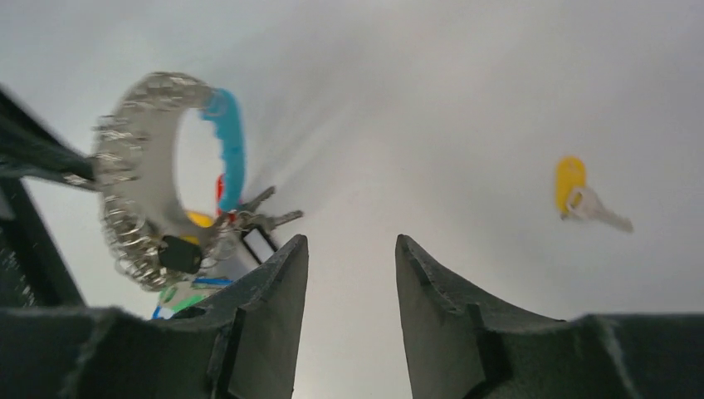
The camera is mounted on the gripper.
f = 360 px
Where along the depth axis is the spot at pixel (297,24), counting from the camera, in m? 0.38 meters.
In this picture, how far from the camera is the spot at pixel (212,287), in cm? 30 centimeters.
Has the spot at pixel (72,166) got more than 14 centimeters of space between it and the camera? Yes.
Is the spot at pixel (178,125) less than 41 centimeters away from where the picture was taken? Yes.
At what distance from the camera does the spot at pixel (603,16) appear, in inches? 13 inches.
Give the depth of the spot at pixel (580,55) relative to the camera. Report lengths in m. 0.32 meters.
